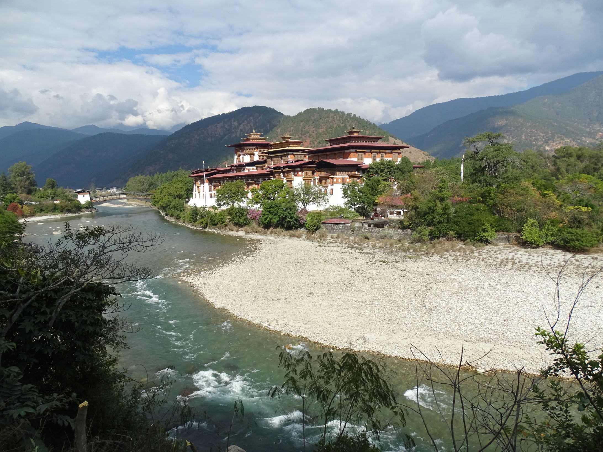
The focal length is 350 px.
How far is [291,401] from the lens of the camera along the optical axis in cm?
927

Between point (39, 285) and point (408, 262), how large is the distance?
1860 centimetres

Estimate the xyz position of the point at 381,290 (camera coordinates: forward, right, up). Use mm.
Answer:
(16250, 3709, -3015)

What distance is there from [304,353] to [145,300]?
1036 centimetres

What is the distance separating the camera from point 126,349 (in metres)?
11.9

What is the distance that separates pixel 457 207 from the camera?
25.3 metres

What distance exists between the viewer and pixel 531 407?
28.4 feet

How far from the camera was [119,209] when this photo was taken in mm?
69000

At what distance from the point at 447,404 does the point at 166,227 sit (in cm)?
3769

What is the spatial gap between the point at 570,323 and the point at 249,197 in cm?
3506

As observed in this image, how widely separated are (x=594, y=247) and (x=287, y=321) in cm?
1857

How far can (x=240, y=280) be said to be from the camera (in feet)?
62.2

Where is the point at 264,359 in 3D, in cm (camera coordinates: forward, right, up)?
(1129, -120, -431)

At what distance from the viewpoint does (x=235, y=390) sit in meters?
9.73

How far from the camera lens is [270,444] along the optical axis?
7707 mm

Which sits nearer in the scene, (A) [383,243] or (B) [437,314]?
(B) [437,314]

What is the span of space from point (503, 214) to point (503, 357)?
55.6ft

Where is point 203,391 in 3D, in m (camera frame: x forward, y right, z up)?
(9.62, -2.69, -4.57)

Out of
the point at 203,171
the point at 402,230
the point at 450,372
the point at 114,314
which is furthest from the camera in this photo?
the point at 203,171

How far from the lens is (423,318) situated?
13.2 meters

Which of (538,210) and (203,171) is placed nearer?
(538,210)

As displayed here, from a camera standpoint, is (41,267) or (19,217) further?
(19,217)

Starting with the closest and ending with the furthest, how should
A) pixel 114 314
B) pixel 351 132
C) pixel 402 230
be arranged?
pixel 114 314, pixel 402 230, pixel 351 132
